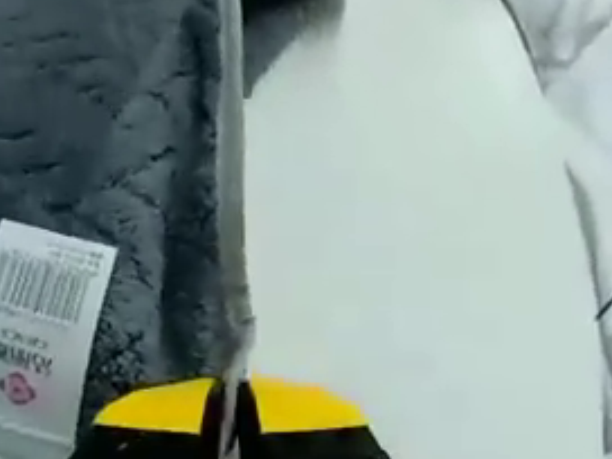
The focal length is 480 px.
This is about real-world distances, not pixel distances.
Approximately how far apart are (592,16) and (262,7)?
46.7 cm

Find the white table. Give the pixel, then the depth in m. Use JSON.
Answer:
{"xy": [442, 194], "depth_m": 0.218}

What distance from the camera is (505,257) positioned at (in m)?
0.22

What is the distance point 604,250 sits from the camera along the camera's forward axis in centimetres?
33.7

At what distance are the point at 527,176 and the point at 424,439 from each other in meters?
0.18

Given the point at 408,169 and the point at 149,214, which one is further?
the point at 408,169

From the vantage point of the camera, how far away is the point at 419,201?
20.7 centimetres

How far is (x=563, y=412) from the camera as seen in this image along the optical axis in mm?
192

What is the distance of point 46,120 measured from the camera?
13.7cm

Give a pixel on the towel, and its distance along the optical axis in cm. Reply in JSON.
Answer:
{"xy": [14, 12], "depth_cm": 15.0}

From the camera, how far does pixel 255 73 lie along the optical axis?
7.81 inches

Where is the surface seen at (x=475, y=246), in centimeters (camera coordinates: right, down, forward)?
(7.9, 0.9, 21.3)

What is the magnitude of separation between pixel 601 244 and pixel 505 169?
161 millimetres

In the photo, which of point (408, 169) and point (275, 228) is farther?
point (408, 169)

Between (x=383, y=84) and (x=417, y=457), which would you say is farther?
(x=383, y=84)

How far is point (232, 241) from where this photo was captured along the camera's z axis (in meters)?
0.15

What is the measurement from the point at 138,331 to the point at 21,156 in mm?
67

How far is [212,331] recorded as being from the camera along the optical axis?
0.432 feet

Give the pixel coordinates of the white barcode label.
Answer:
(39, 316)

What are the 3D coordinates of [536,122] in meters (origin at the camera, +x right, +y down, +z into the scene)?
(0.170, -0.071, 0.312)
